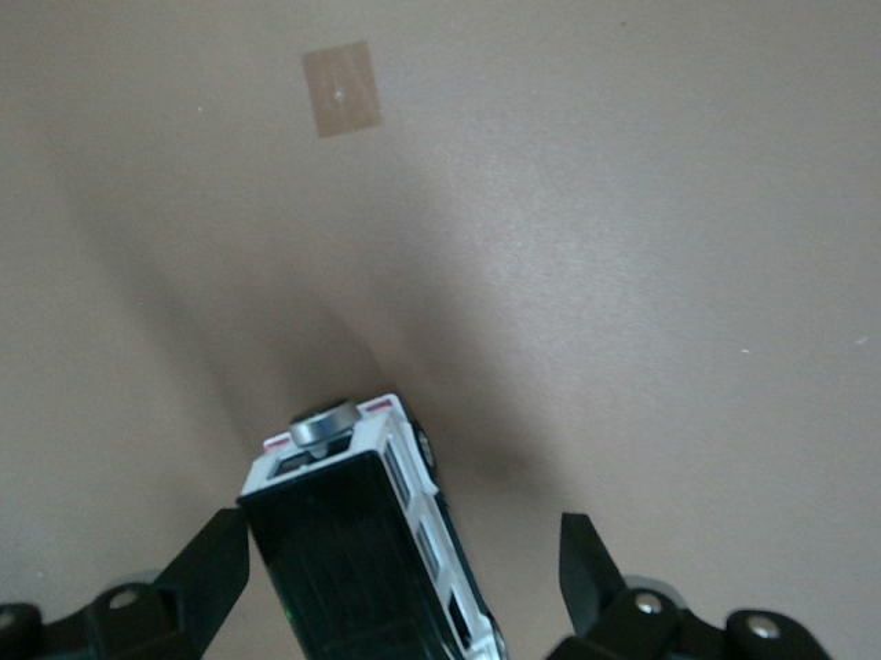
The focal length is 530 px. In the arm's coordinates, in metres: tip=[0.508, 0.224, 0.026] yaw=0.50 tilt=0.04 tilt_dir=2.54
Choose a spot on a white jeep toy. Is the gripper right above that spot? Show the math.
White jeep toy: at (361, 550)
Where the gripper would land: (408, 525)
Gap right in the picture ~ -0.010 m
Gap up in the picture ~ 0.004 m
Picture right, in the arm's axes = (cos(yaw), sin(yaw)) = (cos(0.50), sin(0.50)) = (0.878, 0.479)
Picture up, in the arm's axes = (-sin(yaw), cos(yaw)) = (-0.479, 0.878)
Move = gap right * picture right + gap up * picture up = -0.010 * (0.878, 0.479) + 0.004 * (-0.479, 0.878) = (-0.011, -0.001) m
New position = tip + move = (0.508, 0.224) + (-0.011, -0.001) = (0.497, 0.223) m
Length of the move = sqrt((-0.011)**2 + (-0.001)**2) = 0.011 m
Lined up (within 0.02 m)? 0.011 < 0.02, so yes
